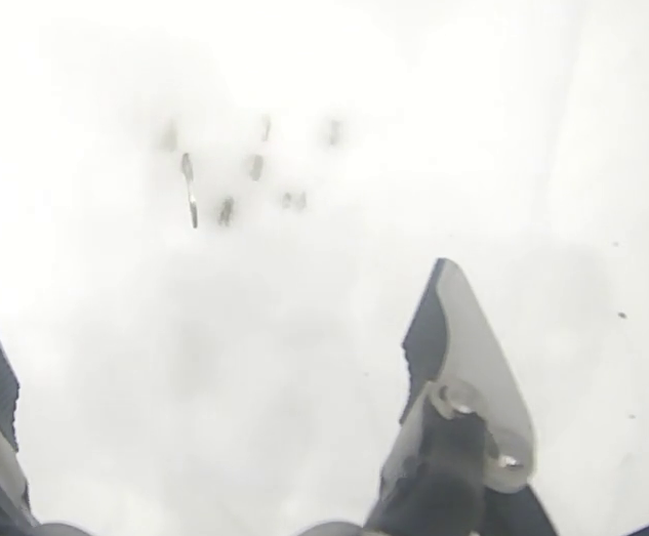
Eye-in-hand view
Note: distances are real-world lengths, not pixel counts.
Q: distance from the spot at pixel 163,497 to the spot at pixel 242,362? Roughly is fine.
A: Around 7cm.
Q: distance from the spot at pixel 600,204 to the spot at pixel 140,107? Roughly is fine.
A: Around 17cm.
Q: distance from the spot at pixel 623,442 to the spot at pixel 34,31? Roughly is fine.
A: Around 28cm.
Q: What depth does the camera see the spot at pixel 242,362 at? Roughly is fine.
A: Around 19cm.
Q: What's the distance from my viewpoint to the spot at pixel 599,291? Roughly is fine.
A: Around 21cm.
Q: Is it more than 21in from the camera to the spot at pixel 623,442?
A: No.
